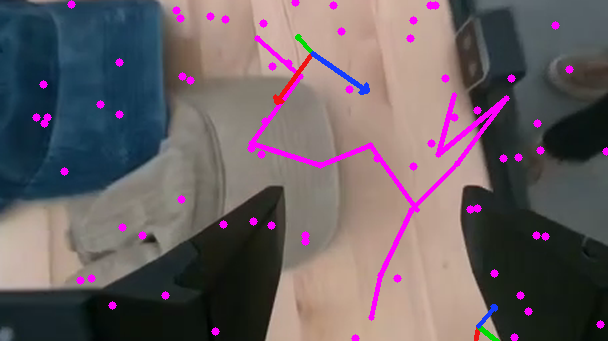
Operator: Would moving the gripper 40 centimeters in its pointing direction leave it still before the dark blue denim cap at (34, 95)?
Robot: No
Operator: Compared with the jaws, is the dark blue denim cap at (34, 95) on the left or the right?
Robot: left
